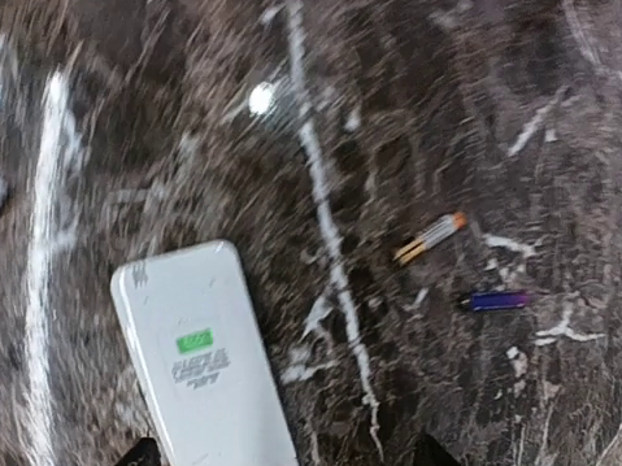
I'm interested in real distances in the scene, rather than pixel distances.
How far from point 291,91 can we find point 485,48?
0.132 m

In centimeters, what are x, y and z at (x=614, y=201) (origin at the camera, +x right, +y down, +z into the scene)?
(22.0, -2.2, 27.0)

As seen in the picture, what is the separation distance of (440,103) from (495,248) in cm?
8.6

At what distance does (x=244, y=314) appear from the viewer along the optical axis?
0.180 metres

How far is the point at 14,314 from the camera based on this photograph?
168mm

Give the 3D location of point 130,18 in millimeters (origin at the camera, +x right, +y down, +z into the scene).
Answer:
(-89, -107, 191)

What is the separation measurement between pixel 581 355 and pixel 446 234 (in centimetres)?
14.1

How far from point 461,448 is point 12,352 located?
239 mm

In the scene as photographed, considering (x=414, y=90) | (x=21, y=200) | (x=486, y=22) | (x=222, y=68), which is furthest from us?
(x=486, y=22)

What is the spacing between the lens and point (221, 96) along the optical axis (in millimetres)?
201

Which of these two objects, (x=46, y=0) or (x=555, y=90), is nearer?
(x=46, y=0)

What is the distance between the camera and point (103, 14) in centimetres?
18.8

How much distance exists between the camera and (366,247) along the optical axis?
21.5 cm

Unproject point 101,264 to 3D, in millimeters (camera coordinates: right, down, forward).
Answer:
(-92, 14, 181)

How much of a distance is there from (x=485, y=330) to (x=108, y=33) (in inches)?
9.90

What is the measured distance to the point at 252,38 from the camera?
8.17 inches

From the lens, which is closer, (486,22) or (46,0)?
(46,0)

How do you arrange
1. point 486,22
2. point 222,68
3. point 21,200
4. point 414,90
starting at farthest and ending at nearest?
1. point 486,22
2. point 414,90
3. point 222,68
4. point 21,200

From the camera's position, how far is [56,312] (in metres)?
0.174

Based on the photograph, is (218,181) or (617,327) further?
(617,327)

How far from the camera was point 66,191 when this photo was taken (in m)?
0.179

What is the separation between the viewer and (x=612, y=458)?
0.259m

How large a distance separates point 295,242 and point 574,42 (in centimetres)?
26.3
